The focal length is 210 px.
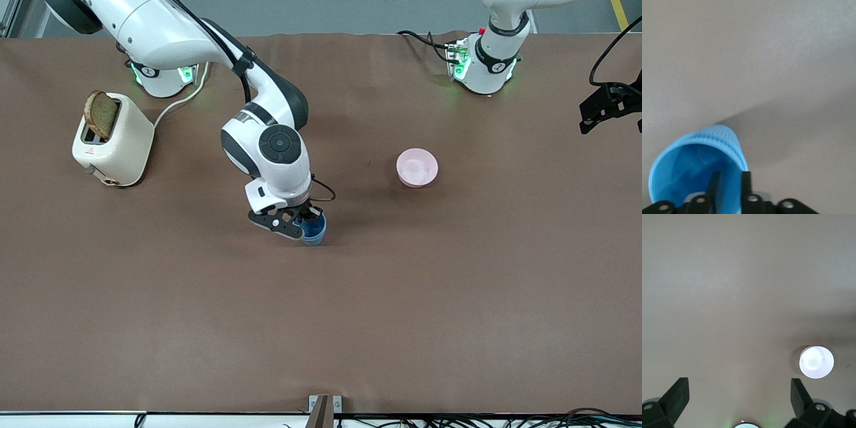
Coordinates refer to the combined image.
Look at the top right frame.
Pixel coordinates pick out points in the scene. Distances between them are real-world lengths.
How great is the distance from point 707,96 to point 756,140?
0.304 feet

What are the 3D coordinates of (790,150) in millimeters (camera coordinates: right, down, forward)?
(58, 62, 293)

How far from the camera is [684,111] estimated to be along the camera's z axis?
28.5 centimetres

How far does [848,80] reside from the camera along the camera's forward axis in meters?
0.282

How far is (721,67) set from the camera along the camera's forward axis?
10.94 inches

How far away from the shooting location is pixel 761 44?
0.275 m

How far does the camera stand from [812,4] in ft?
0.883

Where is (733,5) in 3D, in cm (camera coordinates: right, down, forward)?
(-2.0, -13.2, 26.8)

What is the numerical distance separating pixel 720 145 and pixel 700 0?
19.8 cm

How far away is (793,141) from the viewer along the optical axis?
292 millimetres

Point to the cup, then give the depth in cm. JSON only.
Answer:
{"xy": [687, 165], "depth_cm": 23.6}

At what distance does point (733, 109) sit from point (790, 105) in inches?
3.10

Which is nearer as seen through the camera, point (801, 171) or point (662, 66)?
point (662, 66)

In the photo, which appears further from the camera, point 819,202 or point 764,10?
point 819,202

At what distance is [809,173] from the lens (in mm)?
298

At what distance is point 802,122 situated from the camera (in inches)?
11.36

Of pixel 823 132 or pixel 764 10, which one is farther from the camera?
pixel 823 132

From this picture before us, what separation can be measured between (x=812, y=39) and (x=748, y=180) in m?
0.210
